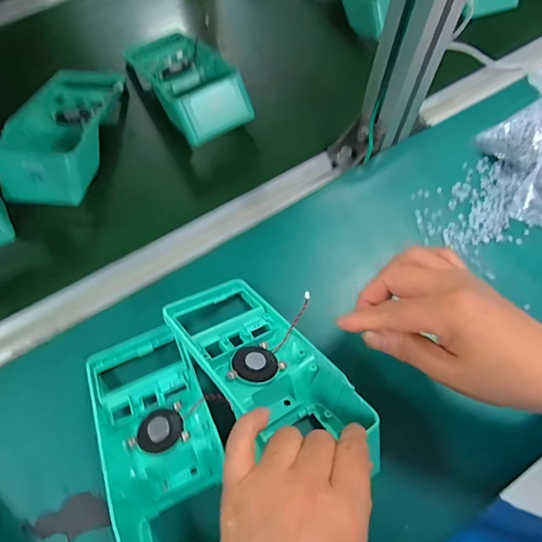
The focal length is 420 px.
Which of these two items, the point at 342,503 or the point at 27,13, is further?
the point at 27,13

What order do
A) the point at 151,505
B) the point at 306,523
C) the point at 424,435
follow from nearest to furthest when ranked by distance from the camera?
the point at 306,523 < the point at 151,505 < the point at 424,435

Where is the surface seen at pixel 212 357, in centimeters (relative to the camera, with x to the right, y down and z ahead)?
(-4.4, 6.5, 31.1)

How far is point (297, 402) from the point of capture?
1.070ft

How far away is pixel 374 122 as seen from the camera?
0.417m

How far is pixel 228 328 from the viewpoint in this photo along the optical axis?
1.097 ft

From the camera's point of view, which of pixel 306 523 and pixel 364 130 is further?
pixel 364 130

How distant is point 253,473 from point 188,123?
13.30 inches

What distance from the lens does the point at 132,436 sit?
314 mm

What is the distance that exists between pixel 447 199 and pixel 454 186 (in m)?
0.018

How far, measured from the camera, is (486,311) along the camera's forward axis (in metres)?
0.241

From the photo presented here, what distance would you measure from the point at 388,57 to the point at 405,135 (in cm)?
9.4

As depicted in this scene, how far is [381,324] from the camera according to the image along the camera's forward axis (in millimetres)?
273

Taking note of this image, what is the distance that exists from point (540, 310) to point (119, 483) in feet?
1.244

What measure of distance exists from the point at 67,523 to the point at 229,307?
7.87 inches

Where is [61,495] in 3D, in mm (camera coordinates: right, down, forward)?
(-156, 167, 312)

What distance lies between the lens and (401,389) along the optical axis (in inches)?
13.73

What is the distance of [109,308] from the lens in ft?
1.234

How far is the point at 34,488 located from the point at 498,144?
0.526 meters

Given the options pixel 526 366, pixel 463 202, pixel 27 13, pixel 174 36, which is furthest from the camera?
pixel 27 13

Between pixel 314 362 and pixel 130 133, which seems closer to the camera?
pixel 314 362

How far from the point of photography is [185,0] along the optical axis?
648mm

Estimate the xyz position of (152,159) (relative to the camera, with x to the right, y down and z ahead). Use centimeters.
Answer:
(-12.9, -12.0, 45.2)
